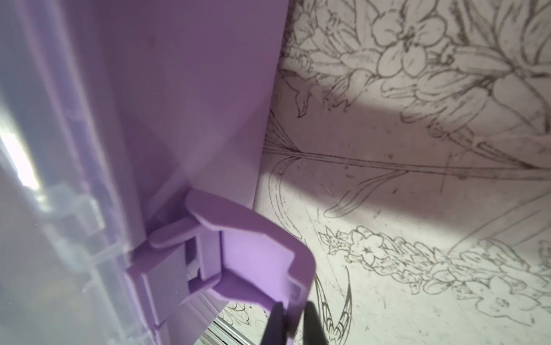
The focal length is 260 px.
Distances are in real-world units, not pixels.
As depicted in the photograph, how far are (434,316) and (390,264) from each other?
3.0 cm

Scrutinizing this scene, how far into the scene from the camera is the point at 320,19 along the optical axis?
0.297 feet

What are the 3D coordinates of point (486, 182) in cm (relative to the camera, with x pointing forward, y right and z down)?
(8.1, 6.9, 0.3)

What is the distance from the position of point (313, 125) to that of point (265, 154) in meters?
0.035

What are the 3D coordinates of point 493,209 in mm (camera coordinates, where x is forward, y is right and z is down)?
(82, 73, 12)

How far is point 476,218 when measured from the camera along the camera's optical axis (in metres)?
0.087

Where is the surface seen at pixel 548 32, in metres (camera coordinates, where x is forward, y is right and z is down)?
(0.059, 0.067, -0.032)

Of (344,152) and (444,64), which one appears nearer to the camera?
(444,64)

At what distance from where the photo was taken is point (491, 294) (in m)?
0.095

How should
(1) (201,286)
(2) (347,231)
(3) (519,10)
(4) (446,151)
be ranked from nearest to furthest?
(3) (519,10), (4) (446,151), (1) (201,286), (2) (347,231)

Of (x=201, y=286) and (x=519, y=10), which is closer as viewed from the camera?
(x=519, y=10)

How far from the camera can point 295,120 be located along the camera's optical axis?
0.380 ft

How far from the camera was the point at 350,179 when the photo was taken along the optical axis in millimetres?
112

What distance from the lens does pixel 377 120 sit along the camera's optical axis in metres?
0.094

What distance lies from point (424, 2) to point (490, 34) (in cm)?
2.0

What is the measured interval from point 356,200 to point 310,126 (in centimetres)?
3.7

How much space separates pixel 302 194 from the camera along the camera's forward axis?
133 millimetres

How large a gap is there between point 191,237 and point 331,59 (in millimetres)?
76

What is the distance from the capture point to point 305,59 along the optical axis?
10.0 cm

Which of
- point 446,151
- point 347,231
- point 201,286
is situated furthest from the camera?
point 347,231

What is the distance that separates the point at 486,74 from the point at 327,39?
0.050 m

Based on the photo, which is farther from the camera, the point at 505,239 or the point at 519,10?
the point at 505,239

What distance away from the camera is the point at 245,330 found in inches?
10.15
